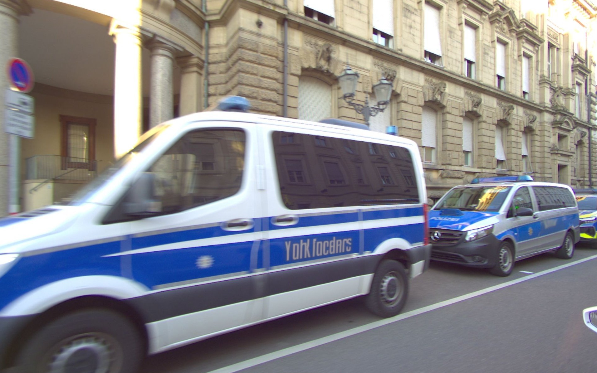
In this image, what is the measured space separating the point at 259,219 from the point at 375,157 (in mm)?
2482

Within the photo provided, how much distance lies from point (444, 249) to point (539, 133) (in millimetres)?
21919

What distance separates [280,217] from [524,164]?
24.6 m

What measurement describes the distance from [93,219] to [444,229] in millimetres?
6132

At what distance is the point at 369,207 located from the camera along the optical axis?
12.2ft

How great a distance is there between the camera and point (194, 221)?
100 inches

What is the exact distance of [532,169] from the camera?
21.5 metres

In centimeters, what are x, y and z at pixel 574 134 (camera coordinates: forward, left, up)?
(2589, -2337, 419)

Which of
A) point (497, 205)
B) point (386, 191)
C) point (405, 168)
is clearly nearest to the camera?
point (386, 191)

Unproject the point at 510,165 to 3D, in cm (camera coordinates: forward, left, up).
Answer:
(1962, -1356, 131)

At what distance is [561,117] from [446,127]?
14.0m

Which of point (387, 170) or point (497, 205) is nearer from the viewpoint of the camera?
point (387, 170)

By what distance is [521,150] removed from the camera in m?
21.6

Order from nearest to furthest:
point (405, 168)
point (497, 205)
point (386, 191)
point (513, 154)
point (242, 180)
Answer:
point (242, 180)
point (386, 191)
point (405, 168)
point (497, 205)
point (513, 154)

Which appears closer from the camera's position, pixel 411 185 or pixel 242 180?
pixel 242 180

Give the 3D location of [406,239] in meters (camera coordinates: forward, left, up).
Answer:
(4.13, -1.45, -0.69)

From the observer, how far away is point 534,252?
26.7 ft

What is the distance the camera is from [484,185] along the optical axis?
7121 mm

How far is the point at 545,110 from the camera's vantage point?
22223mm

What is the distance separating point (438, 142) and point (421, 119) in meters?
1.55

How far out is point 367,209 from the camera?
3.68 m

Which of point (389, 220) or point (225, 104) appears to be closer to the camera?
point (225, 104)

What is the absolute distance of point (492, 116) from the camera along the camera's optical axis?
60.3 ft
